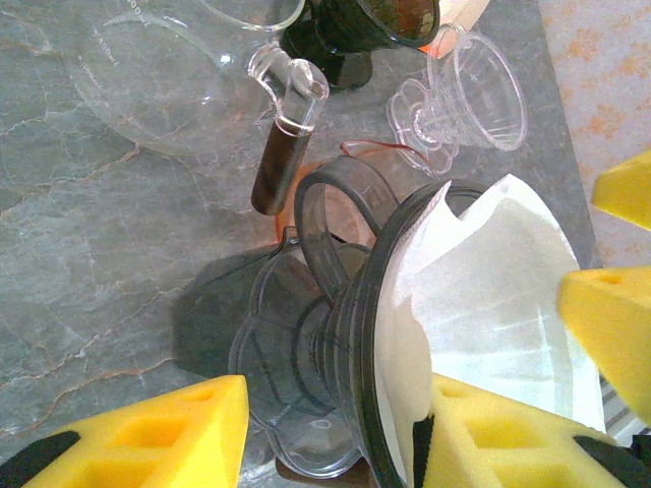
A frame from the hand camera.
### Where along the depth axis is the white paper coffee filter seen at x=498, y=295, counting from the camera? Use millimetres.
147 millimeters.

### the depth at the point at x=350, y=82? Use millimetres.
348 millimeters.

### What is the distance between the camera and the point at x=578, y=153? Use millimetres.
686 millimeters.

### Need depth of the point at x=154, y=25 from the camera. Use millimetres.
259 millimeters.

### What distance separates the point at x=117, y=202 from the camera? Use millimetres.
225 millimeters.

### ok so the point at x=341, y=78 and the point at x=542, y=374, which one is further away from the camera in this shot
The point at x=341, y=78.

### Estimate the distance that separates the point at x=128, y=279 and the point at x=117, y=202. Use millimetres.
44 millimeters.

### What's the camera depth reading for the point at x=128, y=279? Use millimetres.
221 millimeters.

